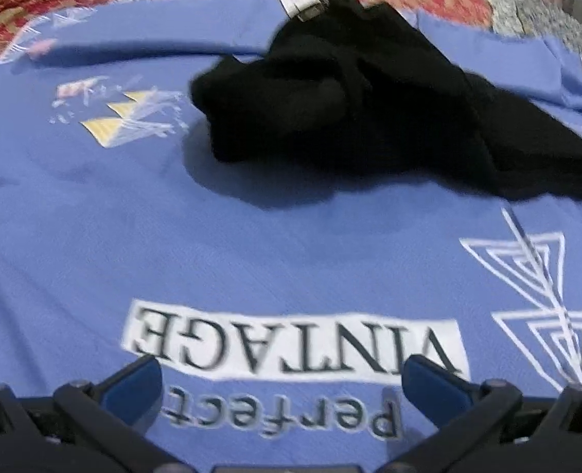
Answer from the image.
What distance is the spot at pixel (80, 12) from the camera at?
About 19.8 inches.
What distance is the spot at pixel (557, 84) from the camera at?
About 18.7 inches.
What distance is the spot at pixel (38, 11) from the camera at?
About 21.1 inches.
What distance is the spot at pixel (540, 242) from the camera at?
About 9.4 inches.
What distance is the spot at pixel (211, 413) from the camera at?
About 5.6 inches.
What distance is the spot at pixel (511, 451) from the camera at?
About 2.2 inches.
